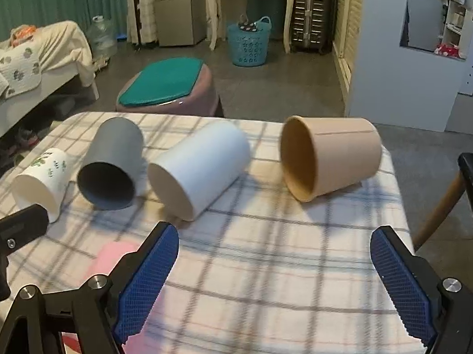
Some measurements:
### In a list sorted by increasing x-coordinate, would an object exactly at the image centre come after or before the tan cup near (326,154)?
before

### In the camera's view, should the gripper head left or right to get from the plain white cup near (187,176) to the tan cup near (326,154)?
right

